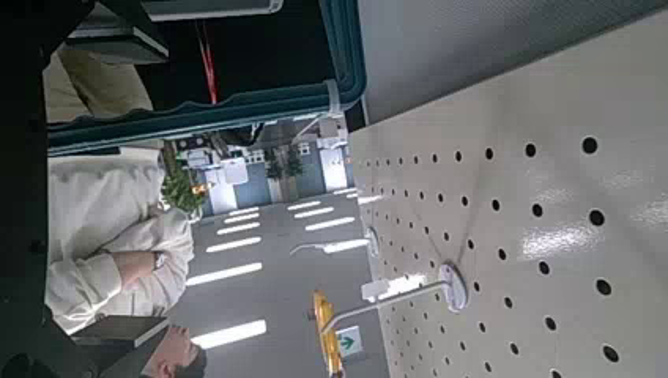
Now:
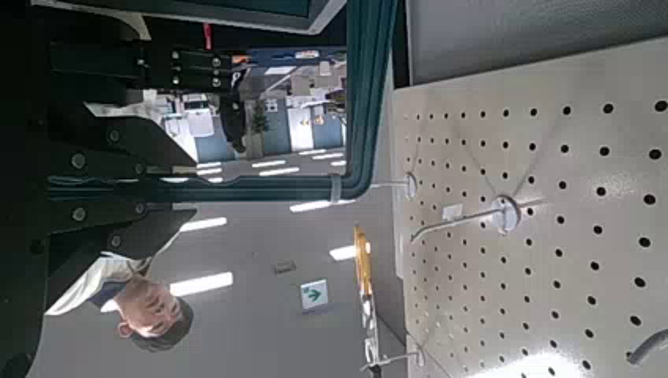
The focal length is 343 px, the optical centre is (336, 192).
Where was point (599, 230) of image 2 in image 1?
[552, 325]
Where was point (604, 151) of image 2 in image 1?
[537, 211]
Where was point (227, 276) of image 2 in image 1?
[260, 324]
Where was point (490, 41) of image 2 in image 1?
[422, 72]
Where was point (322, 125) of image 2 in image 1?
[350, 164]
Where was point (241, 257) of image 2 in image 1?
[276, 303]
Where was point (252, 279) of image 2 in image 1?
[286, 327]
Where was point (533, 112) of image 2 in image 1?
[458, 156]
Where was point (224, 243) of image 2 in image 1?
[257, 290]
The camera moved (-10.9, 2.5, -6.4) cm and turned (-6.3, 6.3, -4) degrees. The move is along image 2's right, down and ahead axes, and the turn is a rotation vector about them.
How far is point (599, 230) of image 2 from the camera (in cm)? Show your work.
Same point in image 1: (552, 325)
Lens distortion: small
Without the rotation = (552, 325) rotated by (6.3, -6.3, 4) degrees = (489, 289)
Shift in x = 489 - 599 = -110 px
Pixels from centre = 489 - 336 = 153 px
Depth = (focal length * move right - pixels from centre * move ahead) / shift = (343 * (-10.9) - 153 * (-6.4)) / (-110) = (-3738.7 - (-979.2)) / (-110) = -2759.5 / (-110) = 25.1 cm
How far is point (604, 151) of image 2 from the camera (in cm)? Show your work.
Same point in image 1: (537, 211)
Lens distortion: small
Without the rotation = (537, 211) rotated by (6.3, -6.3, 4) degrees = (488, 185)
Shift in x = 488 - 604 = -116 px
Pixels from centre = 488 - 336 = 152 px
Depth = (focal length * move right - pixels from centre * move ahead) / shift = (343 * (-10.9) - 152 * (-6.4)) / (-116) = (-3738.7 - (-972.8)) / (-116) = -2765.9 / (-116) = 23.8 cm
